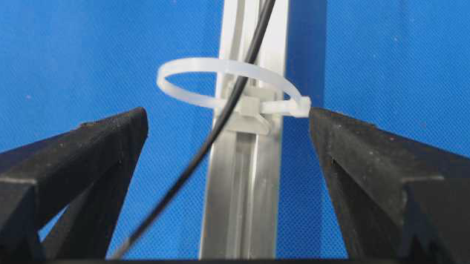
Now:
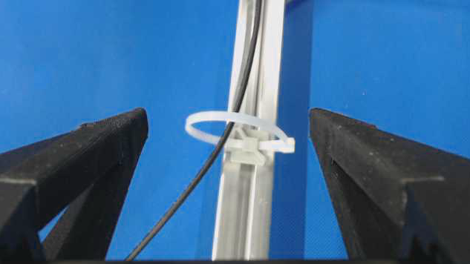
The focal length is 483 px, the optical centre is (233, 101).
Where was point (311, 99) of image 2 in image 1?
[328, 45]
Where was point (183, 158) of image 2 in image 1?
[161, 124]
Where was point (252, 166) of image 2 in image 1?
[253, 135]
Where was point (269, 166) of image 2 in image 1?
[275, 135]
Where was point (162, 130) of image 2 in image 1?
[135, 89]
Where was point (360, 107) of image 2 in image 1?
[391, 57]
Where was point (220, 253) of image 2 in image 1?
[209, 252]
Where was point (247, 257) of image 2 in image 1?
[247, 255]
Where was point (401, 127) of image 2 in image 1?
[444, 82]
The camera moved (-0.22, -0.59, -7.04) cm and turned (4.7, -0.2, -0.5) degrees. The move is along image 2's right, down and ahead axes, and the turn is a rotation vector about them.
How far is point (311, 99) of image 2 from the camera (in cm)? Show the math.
Match in image 1: (328, 45)
Lens distortion: small
Without the rotation = (328, 45) rotated by (-4.7, 0.2, 0.5) degrees = (329, 86)
Parallax in x = 329 - 311 = 18 px
Pixels from centre = 329 - 233 = 96 px
Depth = (focal length · move right - pixels from centre · move ahead) / parallax = (483 · (-0.22) - 96 · (-7.04)) / 18 = (-106.26 - (-675.84)) / 18 = 569.58 / 18 = 31.6 cm
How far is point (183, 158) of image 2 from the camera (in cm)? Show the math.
Match in image 1: (161, 124)
Lens distortion: small
Without the rotation = (161, 124) rotated by (-4.7, 0.2, 0.5) degrees = (162, 163)
Parallax in x = 162 - 183 = -21 px
Pixels from centre = 162 - 233 = -71 px
Depth = (focal length · move right - pixels from centre · move ahead) / parallax = (483 · (-0.22) - (-71) · (-7.04)) / (-21) = (-106.26 - 499.84) / (-21) = -606.1 / (-21) = 28.9 cm
